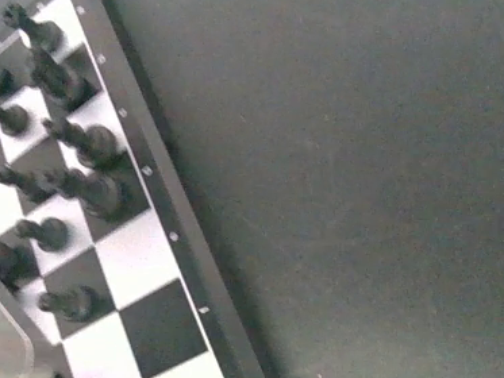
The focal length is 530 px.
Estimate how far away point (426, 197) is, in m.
0.185
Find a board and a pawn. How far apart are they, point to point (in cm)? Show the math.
Board: at (164, 353), depth ≈ 20.7 cm
Pawn: at (50, 232), depth ≈ 23.2 cm
Gap across the image ≈ 7.0 cm
Depth gap = 23.2 − 20.7 = 2.5 cm
Straight-line distance = √(gap across the image² + depth gap²) = √(7.0² + 2.5²) = 7.4 cm
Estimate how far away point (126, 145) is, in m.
0.230
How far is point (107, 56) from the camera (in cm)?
24.3
